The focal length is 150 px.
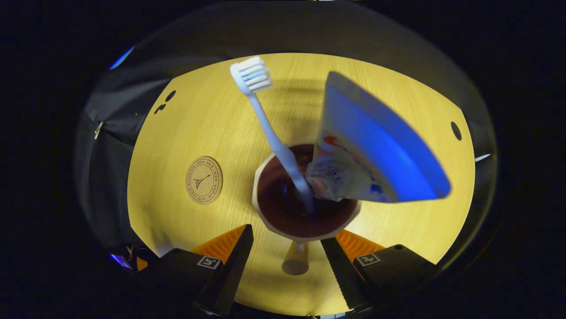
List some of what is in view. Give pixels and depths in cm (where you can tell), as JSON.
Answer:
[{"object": "round cork coaster", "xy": [204, 180], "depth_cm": 22.1}, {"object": "white plastic toothbrush", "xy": [269, 133]}, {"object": "blue-and-white toothpaste tube", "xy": [376, 155]}]

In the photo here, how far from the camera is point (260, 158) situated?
212 mm

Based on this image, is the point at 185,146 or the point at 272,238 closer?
the point at 272,238

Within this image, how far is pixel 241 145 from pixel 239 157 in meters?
0.02

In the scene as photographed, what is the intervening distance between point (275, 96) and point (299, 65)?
0.12m

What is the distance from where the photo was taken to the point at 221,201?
20.9 cm

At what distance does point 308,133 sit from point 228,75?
0.28 meters

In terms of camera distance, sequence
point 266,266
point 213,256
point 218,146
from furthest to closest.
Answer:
point 218,146, point 266,266, point 213,256

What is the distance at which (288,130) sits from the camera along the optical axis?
0.21 m

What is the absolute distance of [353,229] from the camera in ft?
0.53

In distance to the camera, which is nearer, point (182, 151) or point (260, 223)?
point (260, 223)

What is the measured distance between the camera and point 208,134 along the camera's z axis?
0.24m

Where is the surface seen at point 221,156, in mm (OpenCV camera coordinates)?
(-107, -13, 226)

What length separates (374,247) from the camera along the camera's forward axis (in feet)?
0.25

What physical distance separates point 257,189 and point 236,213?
0.416 ft

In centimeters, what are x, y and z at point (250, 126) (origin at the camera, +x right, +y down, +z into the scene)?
(-5.7, -6.9, 22.8)

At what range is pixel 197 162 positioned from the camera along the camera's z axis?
232 millimetres

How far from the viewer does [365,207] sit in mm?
166
